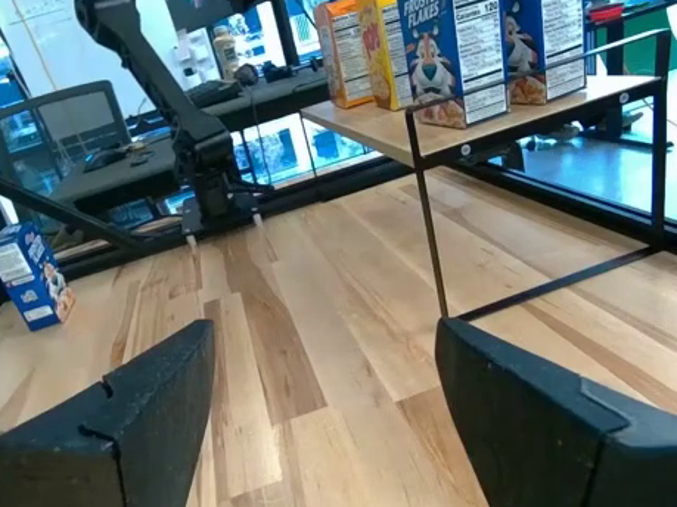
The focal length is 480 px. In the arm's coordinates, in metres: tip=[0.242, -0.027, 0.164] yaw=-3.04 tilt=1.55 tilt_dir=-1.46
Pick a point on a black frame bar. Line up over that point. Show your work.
Black frame bar: at (652, 90)
Spot straight below the gripper: below the image
Gap right in the image ≈ 0.261 m
Gap up in the image ≈ 0.281 m
Image right, in the arm's axes = (cos(yaw), sin(yaw)) = (cos(-3.04), sin(-3.04)) = (-0.995, -0.101)
Image up, in the arm's axes = (-sin(yaw), cos(yaw)) = (0.101, -0.995)
Move = gap right × image right + gap up × image up = 0.261 × (-0.995, -0.101) + 0.281 × (0.101, -0.995) = (-0.231, -0.306) m
New position = tip + move = (0.242, -0.027) + (-0.231, -0.306) = (0.011, -0.333) m
Distance to move = √((-0.231)² + (-0.306)²) = 0.383 m
Lined up before the move (within 0.02 m)? 0.383 ≥ 0.02, so no
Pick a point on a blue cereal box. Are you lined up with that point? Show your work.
Blue cereal box: at (452, 39)
Spot straight below the gripper: below the image
Gap right in the image ≈ 0.122 m
Gap up in the image ≈ 0.285 m
Image right, in the arm's axes = (cos(yaw), sin(yaw)) = (cos(-3.04), sin(-3.04)) = (-0.995, -0.101)
Image up, in the arm's axes = (-sin(yaw), cos(yaw)) = (0.101, -0.995)
Move = gap right × image right + gap up × image up = 0.122 × (-0.995, -0.101) + 0.285 × (0.101, -0.995) = (-0.093, -0.296) m
New position = tip + move = (0.242, -0.027) + (-0.093, -0.296) = (0.149, -0.323) m
Distance to move = √((-0.093)² + (-0.296)²) = 0.310 m
Lined up (within 0.02 m)? 0.310 ≥ 0.02, so no
